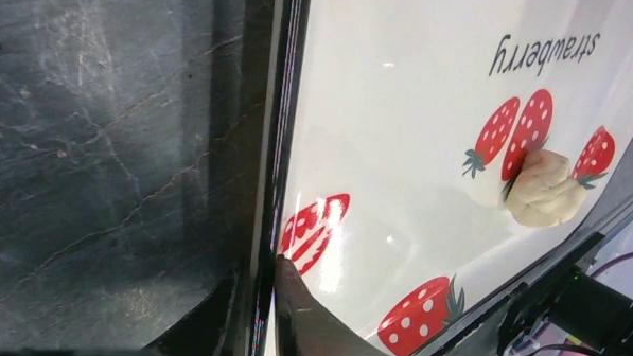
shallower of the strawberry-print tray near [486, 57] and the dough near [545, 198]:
the strawberry-print tray
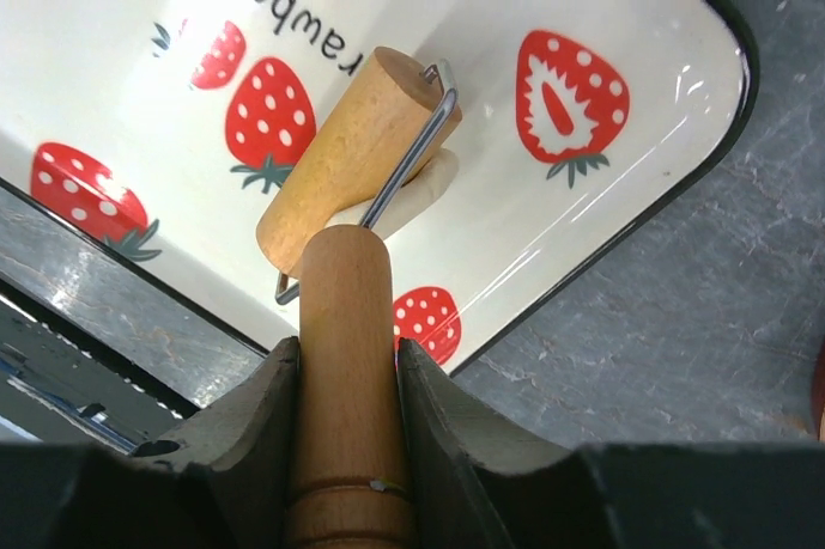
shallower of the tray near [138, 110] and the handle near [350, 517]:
the handle
